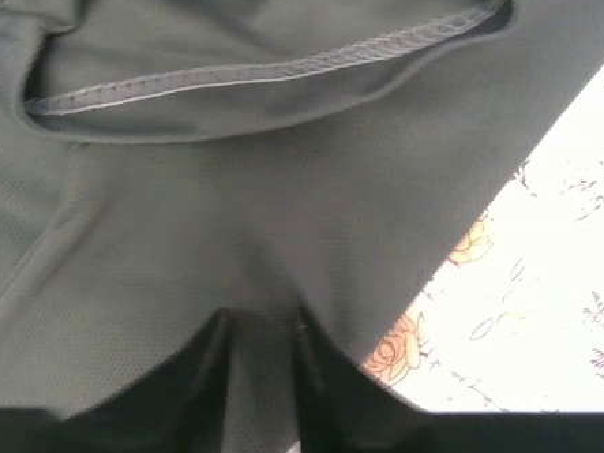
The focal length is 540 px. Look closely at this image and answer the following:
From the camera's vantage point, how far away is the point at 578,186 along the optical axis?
0.489 ft

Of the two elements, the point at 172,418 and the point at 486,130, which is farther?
the point at 486,130

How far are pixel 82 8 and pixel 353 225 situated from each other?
8.8 centimetres

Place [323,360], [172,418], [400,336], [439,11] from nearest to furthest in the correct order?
[172,418] < [323,360] < [439,11] < [400,336]

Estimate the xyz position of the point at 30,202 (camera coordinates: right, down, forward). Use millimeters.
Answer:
(-75, -7, 142)

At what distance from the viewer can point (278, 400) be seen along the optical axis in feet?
0.499

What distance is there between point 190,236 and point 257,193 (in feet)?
0.072

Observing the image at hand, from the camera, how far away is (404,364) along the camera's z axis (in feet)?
0.508

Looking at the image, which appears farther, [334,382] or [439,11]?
[439,11]

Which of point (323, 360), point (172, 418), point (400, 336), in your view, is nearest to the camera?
point (172, 418)

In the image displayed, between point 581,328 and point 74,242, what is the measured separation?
14.4 centimetres

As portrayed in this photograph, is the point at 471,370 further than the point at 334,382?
Yes

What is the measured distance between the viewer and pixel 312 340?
0.114 meters

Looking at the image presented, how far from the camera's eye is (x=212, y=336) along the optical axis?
11.6cm

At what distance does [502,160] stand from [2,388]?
0.156 m

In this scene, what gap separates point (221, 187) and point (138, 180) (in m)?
0.023

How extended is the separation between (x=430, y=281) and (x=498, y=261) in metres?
0.020

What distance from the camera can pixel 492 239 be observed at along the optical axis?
151mm

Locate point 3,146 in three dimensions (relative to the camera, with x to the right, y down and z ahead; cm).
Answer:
(-8.1, -2.2, 14.0)

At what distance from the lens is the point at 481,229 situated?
150 millimetres

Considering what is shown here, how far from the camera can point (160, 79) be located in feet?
0.445

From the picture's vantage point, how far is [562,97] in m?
0.142

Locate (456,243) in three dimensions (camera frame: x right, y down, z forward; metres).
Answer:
(0.041, 0.005, 0.147)
